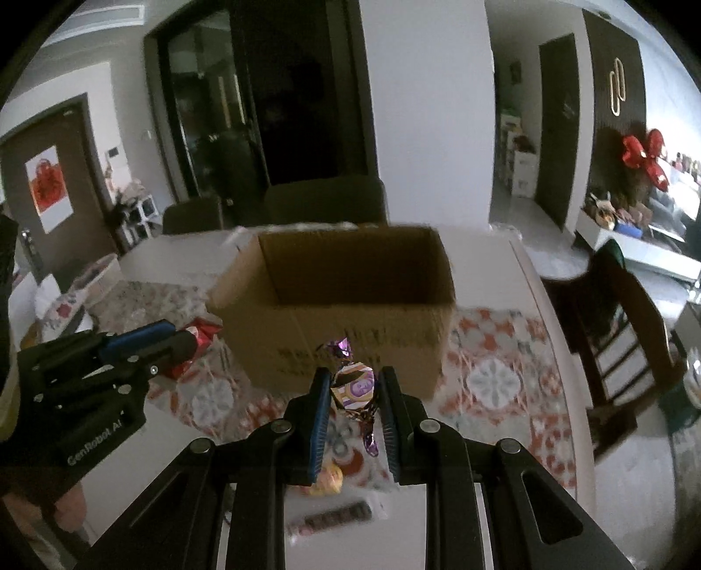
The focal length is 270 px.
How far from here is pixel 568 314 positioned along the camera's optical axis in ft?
1.572

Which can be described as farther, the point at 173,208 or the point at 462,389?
the point at 173,208

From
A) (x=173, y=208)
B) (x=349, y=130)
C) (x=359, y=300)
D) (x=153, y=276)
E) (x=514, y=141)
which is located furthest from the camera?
(x=514, y=141)

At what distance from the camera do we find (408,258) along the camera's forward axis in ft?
1.088

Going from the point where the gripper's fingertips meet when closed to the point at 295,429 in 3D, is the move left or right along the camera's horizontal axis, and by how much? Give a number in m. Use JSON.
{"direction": "left", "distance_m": 0.020}

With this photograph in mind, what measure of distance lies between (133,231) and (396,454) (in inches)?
100.21

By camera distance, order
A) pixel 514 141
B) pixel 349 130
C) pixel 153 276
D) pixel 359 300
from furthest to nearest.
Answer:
pixel 514 141, pixel 349 130, pixel 153 276, pixel 359 300

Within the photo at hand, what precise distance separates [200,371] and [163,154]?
6.372ft

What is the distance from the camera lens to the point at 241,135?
1.364 meters

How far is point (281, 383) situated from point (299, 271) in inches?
5.99

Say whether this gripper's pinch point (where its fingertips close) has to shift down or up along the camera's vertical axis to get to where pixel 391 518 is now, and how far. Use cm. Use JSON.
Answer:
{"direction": "down", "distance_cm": 17.1}

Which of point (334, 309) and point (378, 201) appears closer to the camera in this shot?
point (334, 309)

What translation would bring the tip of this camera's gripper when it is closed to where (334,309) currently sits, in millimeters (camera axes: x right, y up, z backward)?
(-17, 31, -80)

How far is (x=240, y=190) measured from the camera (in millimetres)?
1640

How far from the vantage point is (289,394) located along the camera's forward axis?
1.054 feet

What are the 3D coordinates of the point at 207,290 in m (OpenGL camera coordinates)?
(-0.322, 0.026, -0.530)

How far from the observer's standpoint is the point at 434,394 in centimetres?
30.0

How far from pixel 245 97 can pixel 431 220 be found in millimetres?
1336

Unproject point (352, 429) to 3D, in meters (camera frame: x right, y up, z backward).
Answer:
(-0.002, -0.142, -0.278)

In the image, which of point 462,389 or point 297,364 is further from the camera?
point 462,389

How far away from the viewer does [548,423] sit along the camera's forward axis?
0.238 meters

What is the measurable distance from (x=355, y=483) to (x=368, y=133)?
136.0cm

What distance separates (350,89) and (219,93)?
876 millimetres

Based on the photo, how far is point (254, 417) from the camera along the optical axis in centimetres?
29.8

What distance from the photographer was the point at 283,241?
0.338 m

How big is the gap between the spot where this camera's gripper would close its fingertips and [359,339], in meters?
0.100

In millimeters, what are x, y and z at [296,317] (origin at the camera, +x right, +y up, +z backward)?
(-48, -12, -221)
